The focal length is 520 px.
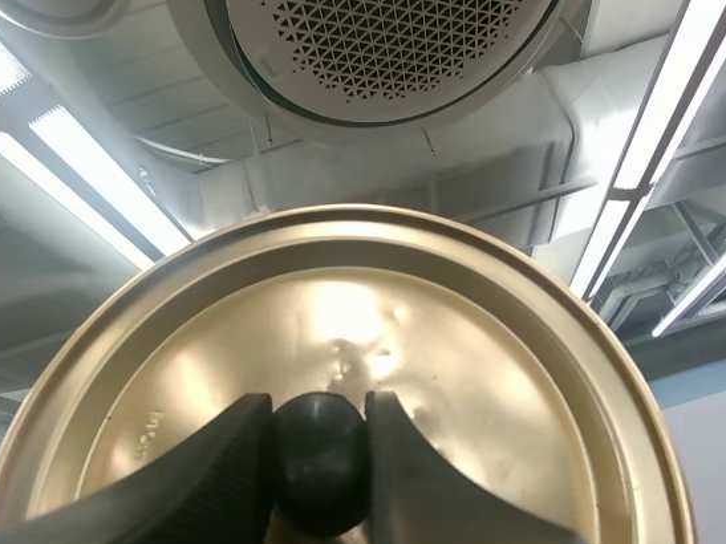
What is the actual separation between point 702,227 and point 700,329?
1.56m

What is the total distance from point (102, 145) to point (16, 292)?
3.519 ft

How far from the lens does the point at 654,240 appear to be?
335.2cm

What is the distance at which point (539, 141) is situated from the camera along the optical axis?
6.339 feet

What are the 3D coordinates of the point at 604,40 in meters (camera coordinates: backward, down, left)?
(-1.955, -0.887, -0.925)

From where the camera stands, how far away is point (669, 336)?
14.720ft

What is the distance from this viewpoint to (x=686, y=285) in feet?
11.84

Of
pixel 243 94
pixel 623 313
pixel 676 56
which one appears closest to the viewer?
pixel 243 94

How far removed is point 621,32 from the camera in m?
1.93

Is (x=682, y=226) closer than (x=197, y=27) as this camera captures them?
No

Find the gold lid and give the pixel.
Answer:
(474,368)

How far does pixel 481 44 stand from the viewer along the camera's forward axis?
1.27 m

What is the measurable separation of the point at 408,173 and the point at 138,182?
0.94m

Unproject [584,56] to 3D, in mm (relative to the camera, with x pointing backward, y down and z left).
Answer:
(-2014, -850, -873)

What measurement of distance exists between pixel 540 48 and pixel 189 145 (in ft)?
5.03

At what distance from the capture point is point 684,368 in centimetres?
438.8

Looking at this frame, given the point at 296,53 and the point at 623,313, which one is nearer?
the point at 296,53

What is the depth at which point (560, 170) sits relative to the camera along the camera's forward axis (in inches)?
81.73
